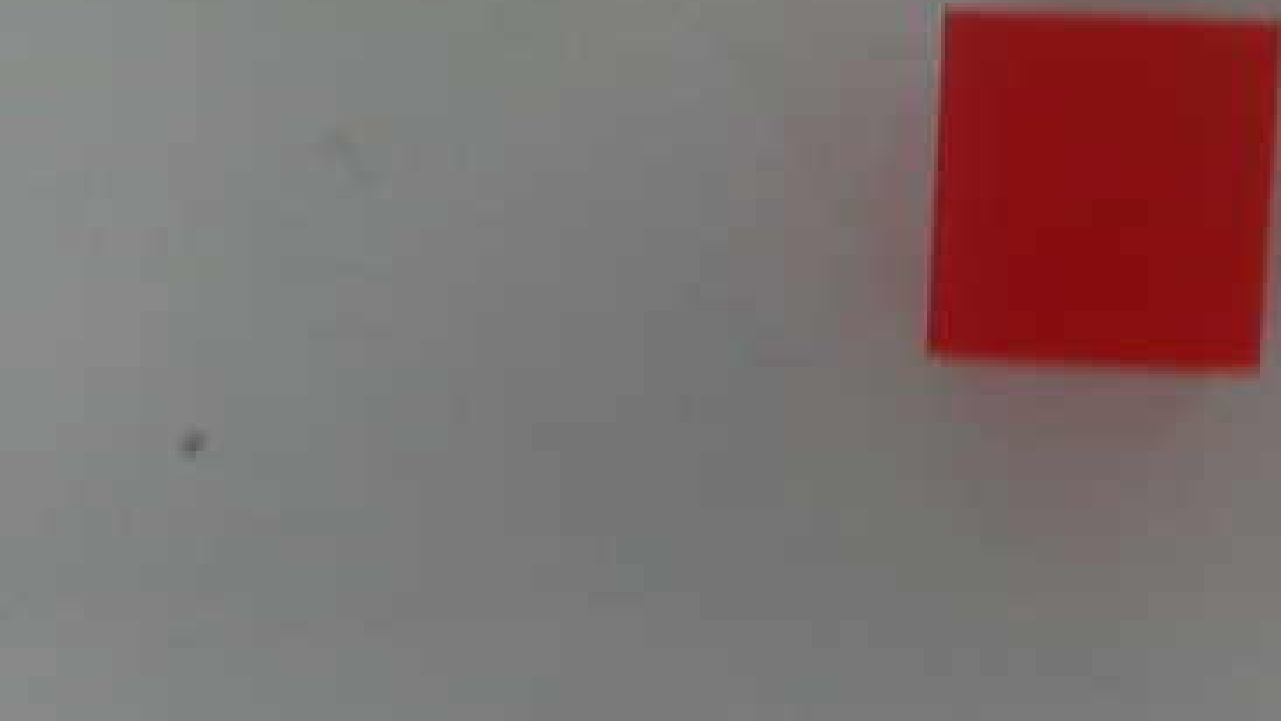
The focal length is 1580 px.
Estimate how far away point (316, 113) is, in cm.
28.4
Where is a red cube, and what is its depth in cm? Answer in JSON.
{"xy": [1111, 110], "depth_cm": 22.7}
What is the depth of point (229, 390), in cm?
28.7
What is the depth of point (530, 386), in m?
0.285
